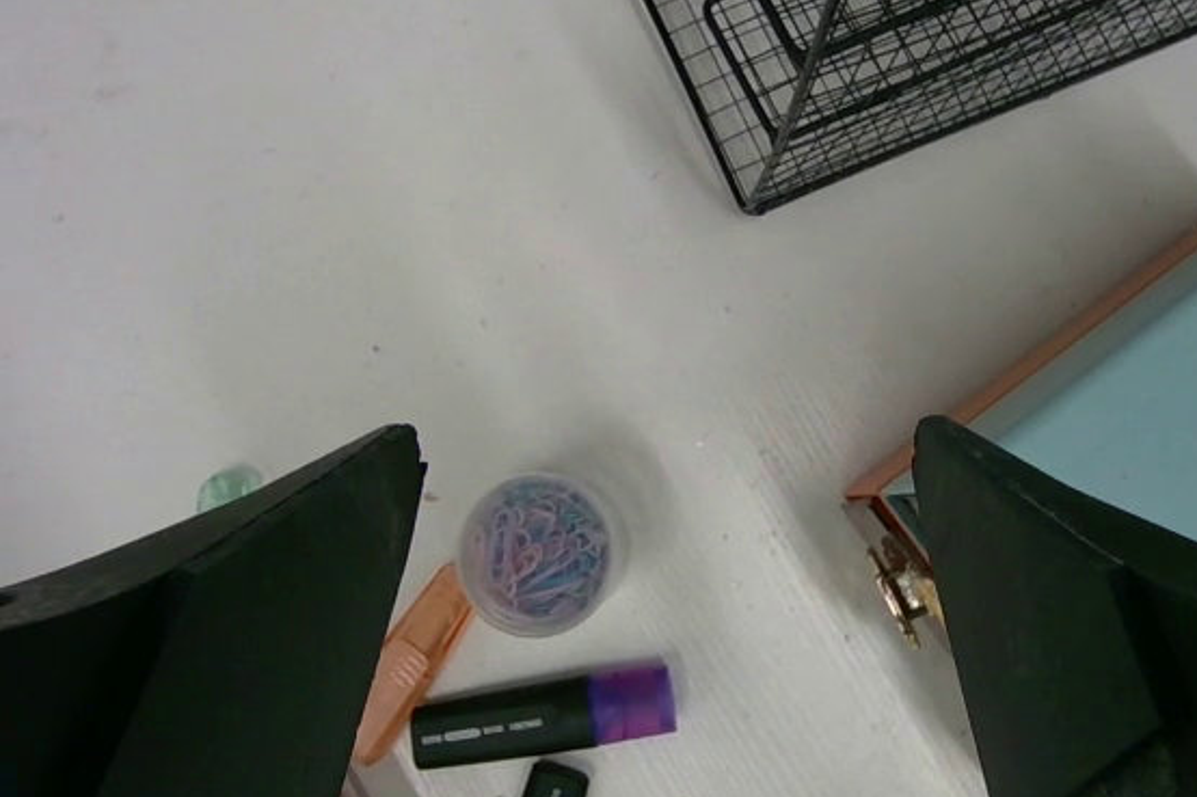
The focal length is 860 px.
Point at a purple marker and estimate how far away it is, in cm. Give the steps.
Pixel: (608, 707)
Edges: (413, 741), (673, 696)
Size in the image = sqrt((673 - 413)^2 + (741 - 696)^2) = 264 px
True size ≈ 10.4 cm
Depth = focal length * true size / size in the image = 860 * 10.4 / 264 = 33.9 cm
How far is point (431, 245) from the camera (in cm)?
38.7
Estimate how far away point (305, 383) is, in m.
0.374
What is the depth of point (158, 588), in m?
0.079
